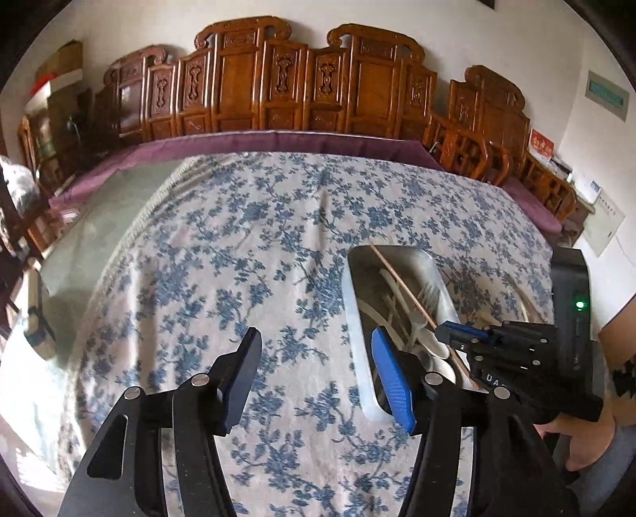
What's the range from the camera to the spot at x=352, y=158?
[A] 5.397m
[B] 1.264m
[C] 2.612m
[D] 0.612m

D

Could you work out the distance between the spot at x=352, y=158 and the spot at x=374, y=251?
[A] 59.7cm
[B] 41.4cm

B

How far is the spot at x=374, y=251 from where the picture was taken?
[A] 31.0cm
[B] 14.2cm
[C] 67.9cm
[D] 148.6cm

A

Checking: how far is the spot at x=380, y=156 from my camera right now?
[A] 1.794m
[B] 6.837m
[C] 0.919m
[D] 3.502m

C

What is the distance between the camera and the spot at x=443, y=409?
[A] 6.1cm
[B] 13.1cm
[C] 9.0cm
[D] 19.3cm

A

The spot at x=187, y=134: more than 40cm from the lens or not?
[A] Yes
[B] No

A

